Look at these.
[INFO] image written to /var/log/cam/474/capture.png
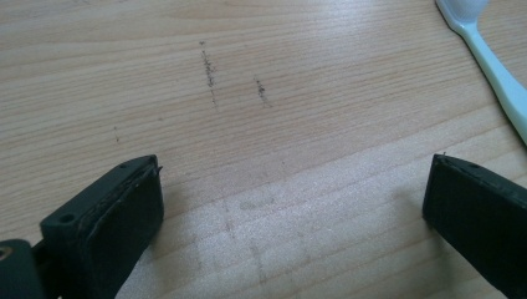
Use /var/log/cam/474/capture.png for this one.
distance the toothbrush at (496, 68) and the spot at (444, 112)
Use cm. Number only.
3.4
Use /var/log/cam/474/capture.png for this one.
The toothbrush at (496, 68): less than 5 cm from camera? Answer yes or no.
no
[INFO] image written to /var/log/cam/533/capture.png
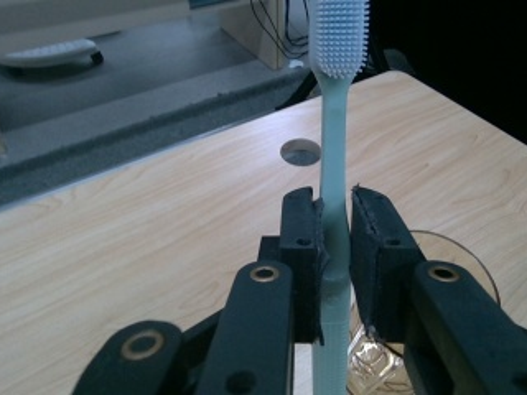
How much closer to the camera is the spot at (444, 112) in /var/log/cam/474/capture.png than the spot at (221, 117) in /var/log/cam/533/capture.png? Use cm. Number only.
137.3
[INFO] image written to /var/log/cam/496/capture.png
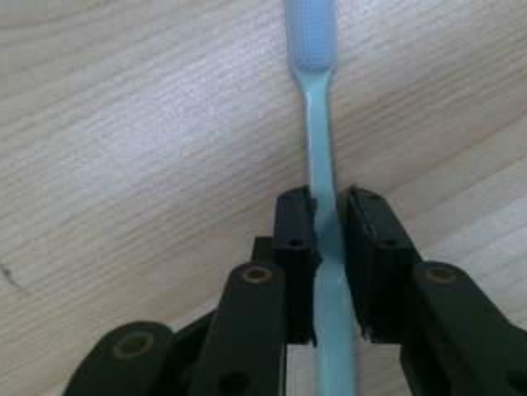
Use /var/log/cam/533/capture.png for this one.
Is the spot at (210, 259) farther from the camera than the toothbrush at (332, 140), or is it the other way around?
spot at (210, 259)
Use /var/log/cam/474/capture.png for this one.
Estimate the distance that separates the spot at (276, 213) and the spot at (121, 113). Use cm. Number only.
8.1
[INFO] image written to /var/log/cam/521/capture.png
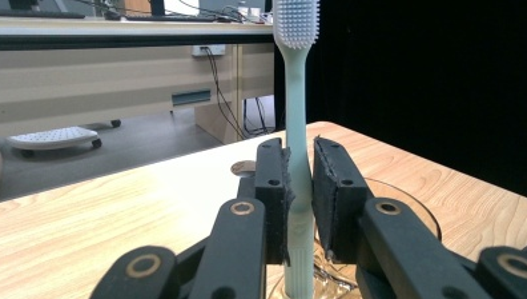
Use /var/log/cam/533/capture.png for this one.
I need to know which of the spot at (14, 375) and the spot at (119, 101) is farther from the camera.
spot at (119, 101)
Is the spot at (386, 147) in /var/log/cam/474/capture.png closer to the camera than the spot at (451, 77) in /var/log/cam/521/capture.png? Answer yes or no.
yes
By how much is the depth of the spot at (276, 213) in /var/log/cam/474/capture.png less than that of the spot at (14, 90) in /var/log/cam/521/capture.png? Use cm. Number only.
99.7
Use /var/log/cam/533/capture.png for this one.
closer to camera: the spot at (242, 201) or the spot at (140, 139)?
spot at (242, 201)
